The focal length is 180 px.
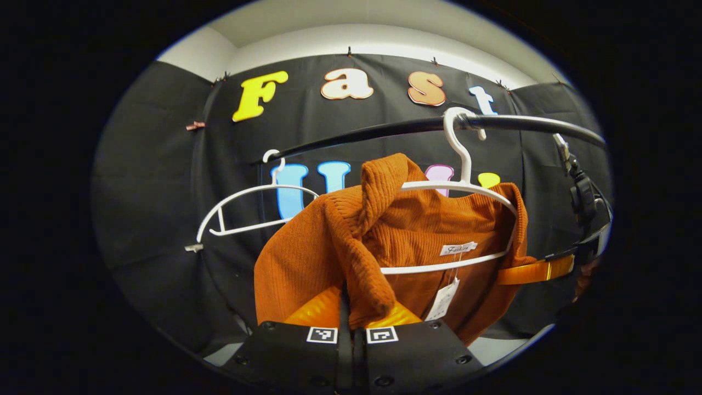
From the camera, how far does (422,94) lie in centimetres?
65.0

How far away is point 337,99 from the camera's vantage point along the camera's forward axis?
26.64 inches

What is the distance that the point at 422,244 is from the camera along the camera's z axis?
181mm

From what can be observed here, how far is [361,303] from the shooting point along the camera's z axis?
0.292 ft

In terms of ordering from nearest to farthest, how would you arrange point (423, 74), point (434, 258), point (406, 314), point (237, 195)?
point (406, 314) < point (434, 258) < point (237, 195) < point (423, 74)

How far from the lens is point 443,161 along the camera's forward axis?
0.67m

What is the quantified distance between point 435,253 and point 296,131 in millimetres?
734

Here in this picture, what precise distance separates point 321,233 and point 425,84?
0.95 metres

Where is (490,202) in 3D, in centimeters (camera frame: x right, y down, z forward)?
(18.7, 0.3, 18.0)

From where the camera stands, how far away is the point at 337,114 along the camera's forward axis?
26.91 inches

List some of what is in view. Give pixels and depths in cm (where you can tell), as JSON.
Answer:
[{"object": "white hanger", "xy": [466, 189]}, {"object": "orange corduroy jacket", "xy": [417, 230], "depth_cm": 18.2}, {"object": "paper tag", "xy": [441, 300]}, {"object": "black rail", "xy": [384, 130], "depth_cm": 20.0}]

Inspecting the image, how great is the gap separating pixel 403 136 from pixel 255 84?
2.832 ft

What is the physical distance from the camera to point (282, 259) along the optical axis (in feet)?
0.45

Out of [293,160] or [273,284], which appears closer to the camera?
[273,284]

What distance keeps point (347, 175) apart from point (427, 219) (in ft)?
1.78

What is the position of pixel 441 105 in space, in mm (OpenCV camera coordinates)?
(437, -526, 648)

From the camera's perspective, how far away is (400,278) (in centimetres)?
18.1

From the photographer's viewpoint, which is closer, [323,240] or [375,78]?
[323,240]
